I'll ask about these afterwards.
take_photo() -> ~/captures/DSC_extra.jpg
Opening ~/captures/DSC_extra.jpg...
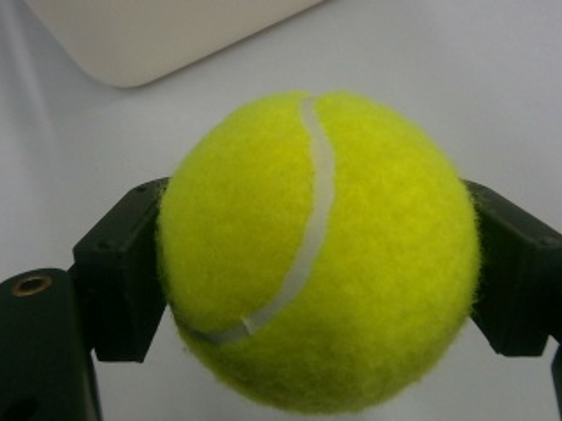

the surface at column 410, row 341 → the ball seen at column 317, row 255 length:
0.02 m
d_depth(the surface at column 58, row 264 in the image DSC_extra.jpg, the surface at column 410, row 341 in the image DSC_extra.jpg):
0.15 m
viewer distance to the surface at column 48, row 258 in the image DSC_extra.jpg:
0.21 m
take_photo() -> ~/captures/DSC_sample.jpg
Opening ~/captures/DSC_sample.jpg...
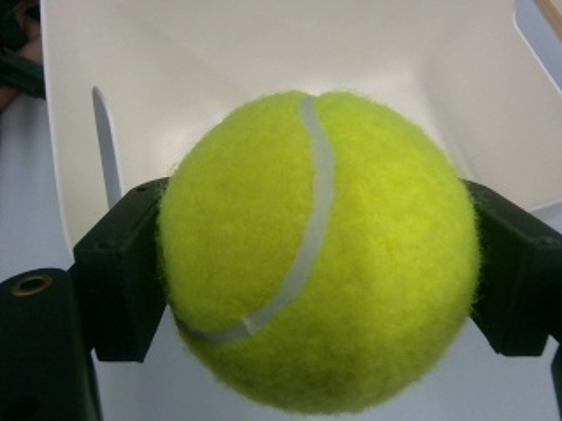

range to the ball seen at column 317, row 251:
0.06 m
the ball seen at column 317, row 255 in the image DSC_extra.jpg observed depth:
0.06 m
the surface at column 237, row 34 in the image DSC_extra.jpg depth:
0.24 m
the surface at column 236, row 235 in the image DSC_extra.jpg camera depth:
0.07 m
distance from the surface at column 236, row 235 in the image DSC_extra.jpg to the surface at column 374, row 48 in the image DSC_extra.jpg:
0.23 m
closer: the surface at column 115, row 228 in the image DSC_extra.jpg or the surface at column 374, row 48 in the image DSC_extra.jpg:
the surface at column 115, row 228 in the image DSC_extra.jpg
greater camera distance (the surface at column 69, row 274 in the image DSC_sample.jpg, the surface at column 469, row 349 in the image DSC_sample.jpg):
the surface at column 469, row 349 in the image DSC_sample.jpg
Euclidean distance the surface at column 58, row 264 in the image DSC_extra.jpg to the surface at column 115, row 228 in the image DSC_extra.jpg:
0.16 m
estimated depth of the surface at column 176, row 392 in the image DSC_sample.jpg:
0.24 m
